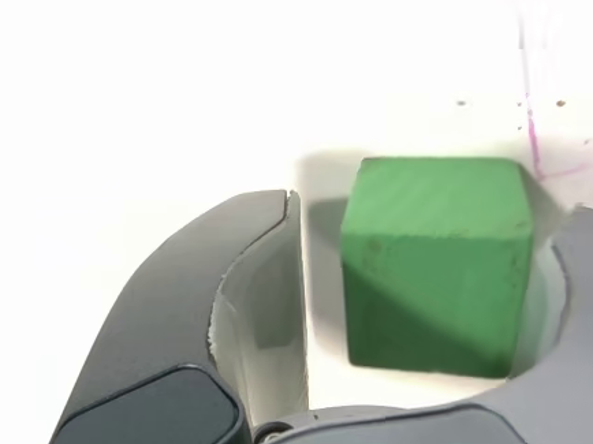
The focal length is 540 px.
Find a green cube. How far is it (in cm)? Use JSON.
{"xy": [439, 260], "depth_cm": 11.3}
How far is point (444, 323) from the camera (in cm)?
11.8
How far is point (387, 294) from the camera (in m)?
0.119
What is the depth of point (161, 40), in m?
0.142
